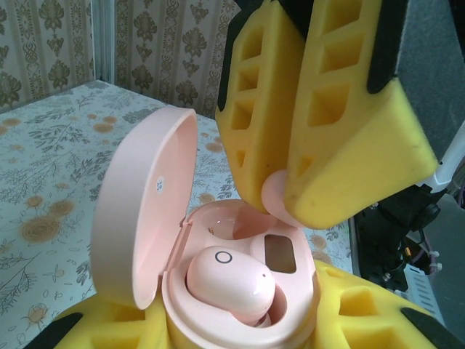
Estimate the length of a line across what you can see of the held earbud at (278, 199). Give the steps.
Physical size ≈ 1.5 cm
Edge pixels: (270, 175), (286, 222)
Apparent size = √((286 − 270)² + (222 − 175)²) = 50 px
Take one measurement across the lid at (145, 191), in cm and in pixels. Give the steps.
Physical size ≈ 4.7 cm
Edge pixels: (115, 298), (170, 106)
Apparent size = √((170 − 115)² + (298 − 106)²) = 200 px
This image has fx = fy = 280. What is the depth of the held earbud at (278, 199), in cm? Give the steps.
Depth = focal length × physical size ÷ apparent size = 280 × 1.5 ÷ 50 = 8.4 cm
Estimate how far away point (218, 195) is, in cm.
52.9
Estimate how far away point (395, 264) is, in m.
0.46
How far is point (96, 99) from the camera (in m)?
0.69
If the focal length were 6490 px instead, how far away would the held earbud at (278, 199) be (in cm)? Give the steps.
Depth = focal length × physical size ÷ apparent size = 6490 × 1.5 ÷ 50 = 194.7 cm
